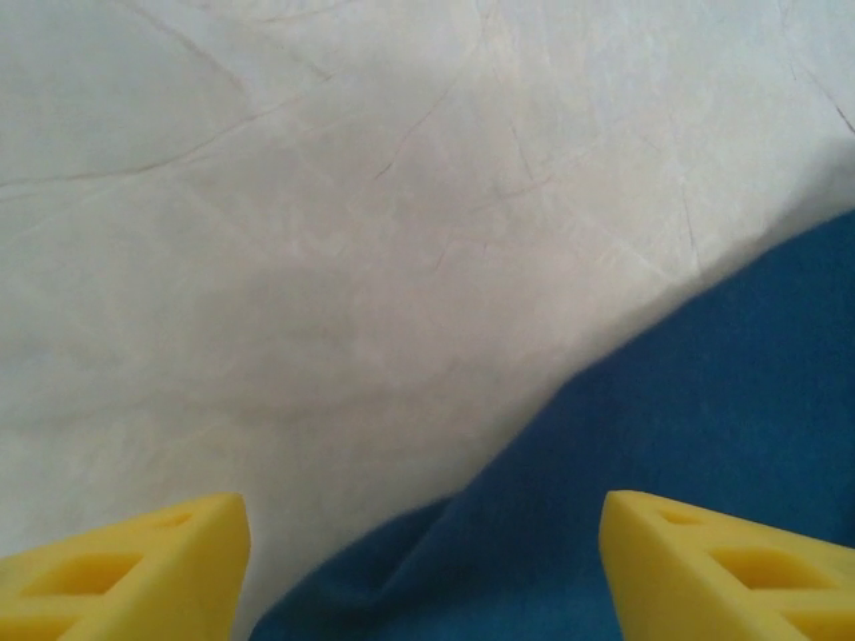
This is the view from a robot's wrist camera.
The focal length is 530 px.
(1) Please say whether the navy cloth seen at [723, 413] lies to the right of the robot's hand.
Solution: yes
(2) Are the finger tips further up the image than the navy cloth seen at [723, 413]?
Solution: no
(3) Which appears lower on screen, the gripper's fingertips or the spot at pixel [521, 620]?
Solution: the spot at pixel [521, 620]
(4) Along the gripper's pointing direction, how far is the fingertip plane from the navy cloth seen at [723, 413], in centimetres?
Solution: 3.2
